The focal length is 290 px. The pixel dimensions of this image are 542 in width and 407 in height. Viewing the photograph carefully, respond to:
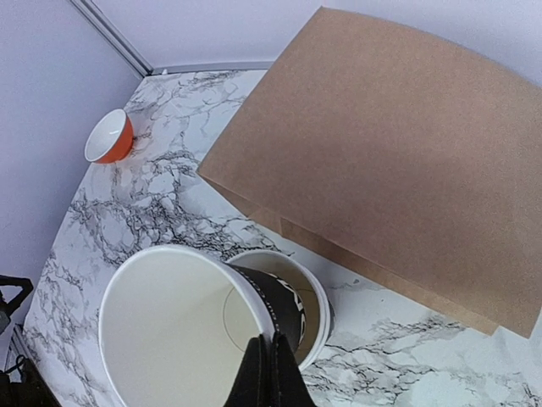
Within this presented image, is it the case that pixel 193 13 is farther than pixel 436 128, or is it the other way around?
pixel 193 13

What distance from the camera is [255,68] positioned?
484mm

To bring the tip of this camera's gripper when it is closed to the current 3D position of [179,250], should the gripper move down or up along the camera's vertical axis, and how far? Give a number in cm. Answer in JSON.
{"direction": "up", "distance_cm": 3.3}

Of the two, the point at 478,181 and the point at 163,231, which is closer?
the point at 478,181

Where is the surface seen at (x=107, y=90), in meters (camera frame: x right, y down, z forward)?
(-0.387, -0.273, 0.615)

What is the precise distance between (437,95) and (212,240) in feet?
1.00

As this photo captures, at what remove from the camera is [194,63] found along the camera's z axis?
0.58 metres

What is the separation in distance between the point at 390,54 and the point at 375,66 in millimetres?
26

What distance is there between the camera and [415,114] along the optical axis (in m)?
0.23

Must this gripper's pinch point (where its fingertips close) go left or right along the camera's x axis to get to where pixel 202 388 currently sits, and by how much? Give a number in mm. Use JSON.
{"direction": "left", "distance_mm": 33}

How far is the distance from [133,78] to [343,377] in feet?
2.54

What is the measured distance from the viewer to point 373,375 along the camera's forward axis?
0.772 ft

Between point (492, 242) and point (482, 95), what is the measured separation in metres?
0.14

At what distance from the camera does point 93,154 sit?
50.4 cm

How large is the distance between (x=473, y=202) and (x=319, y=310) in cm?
14.2

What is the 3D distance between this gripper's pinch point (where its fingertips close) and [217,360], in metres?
0.07

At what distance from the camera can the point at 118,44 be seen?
0.58 metres

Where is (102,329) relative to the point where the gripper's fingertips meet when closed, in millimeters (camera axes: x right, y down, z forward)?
(-76, 7, 19)

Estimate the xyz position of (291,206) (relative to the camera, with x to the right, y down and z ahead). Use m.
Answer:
(0.021, 0.004, 0.222)

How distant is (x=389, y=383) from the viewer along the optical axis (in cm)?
22.5

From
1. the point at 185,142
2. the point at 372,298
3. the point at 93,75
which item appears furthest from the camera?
the point at 93,75

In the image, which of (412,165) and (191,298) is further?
(412,165)

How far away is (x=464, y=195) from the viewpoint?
0.19 meters

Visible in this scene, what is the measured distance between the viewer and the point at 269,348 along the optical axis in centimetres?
8.4

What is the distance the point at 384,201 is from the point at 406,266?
51mm

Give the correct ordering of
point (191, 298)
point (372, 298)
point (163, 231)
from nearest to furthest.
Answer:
point (191, 298), point (372, 298), point (163, 231)

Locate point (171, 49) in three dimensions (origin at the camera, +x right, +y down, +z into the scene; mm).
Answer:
(-206, -336, 568)
